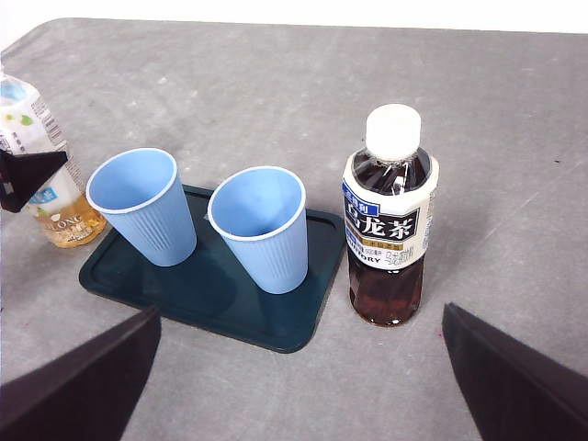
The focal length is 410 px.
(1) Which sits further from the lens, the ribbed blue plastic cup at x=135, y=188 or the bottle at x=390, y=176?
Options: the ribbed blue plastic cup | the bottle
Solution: the ribbed blue plastic cup
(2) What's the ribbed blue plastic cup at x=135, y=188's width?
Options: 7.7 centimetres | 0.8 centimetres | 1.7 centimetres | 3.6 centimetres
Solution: 7.7 centimetres
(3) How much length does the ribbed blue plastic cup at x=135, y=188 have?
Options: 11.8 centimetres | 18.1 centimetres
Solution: 11.8 centimetres
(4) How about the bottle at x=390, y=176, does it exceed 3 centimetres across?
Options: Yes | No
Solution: Yes
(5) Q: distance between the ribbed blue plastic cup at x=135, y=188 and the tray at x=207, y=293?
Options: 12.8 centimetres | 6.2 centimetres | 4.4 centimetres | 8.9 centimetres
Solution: 12.8 centimetres
